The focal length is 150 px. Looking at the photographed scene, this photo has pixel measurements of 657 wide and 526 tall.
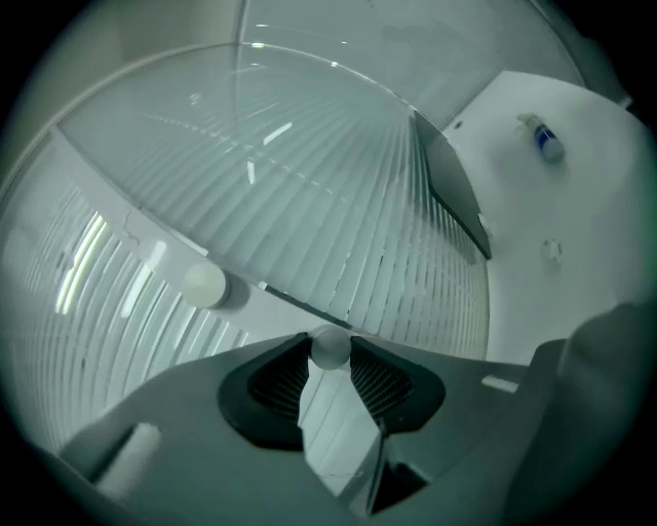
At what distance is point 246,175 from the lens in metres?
0.16

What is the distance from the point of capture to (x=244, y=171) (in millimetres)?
159

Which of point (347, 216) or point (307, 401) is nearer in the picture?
point (307, 401)

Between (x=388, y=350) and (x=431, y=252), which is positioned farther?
(x=431, y=252)

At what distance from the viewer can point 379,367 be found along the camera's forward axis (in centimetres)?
6.5

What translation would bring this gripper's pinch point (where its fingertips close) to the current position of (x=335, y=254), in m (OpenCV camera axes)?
(-0.001, -0.060, 0.055)

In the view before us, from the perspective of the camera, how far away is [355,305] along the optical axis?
15.2 centimetres

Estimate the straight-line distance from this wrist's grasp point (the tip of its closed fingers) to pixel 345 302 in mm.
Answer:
42

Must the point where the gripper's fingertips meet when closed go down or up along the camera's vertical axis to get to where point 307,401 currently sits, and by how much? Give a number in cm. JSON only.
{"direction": "down", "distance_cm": 6.9}

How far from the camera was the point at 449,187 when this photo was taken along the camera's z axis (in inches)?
10.14

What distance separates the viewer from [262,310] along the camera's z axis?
104mm

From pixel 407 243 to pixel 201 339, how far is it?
262 mm

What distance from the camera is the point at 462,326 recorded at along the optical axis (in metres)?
0.20

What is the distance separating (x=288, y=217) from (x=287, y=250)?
3.8cm

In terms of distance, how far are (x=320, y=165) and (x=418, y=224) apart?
0.18m

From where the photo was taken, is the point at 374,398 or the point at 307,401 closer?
the point at 374,398

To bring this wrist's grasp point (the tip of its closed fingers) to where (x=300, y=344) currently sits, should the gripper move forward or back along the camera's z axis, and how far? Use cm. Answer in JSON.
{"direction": "back", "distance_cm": 2.3}

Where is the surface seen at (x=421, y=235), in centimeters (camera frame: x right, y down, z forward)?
(15.1, -4.0, 22.9)

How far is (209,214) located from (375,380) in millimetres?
190

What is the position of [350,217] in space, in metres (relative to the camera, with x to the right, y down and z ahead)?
(0.028, -0.054, 0.189)

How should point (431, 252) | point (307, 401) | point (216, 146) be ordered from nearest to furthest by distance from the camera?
point (307, 401) < point (216, 146) < point (431, 252)

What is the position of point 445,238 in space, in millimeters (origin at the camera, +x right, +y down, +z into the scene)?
(224, -42, 256)

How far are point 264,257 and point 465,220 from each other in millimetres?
355

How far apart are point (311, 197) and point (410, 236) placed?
15.4 cm

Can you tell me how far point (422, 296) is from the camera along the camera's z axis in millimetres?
190

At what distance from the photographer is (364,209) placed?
7.99 inches

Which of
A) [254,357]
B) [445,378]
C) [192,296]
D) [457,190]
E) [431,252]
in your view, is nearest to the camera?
[445,378]
